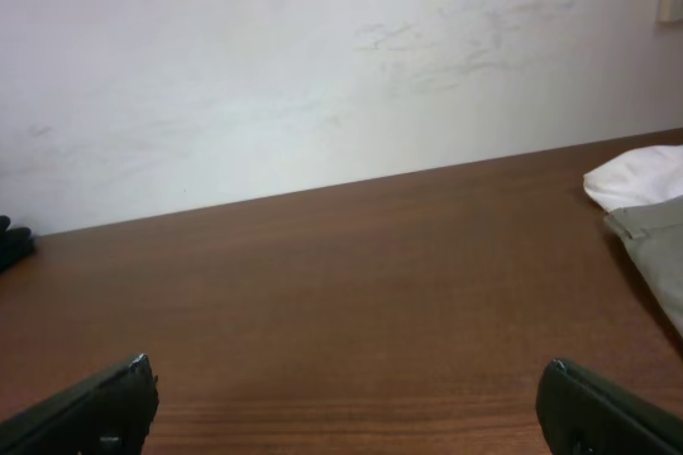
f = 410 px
what's the side-to-side gap from the fingers to the white cloth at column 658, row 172
(Unit: meters) A rough figure will do.
Answer:
Right: 0.30 m
Tell me how much farther the gripper must advance to line up with the white cloth. (Unit: meters) A rough figure will do.
Answer:
Approx. 0.32 m
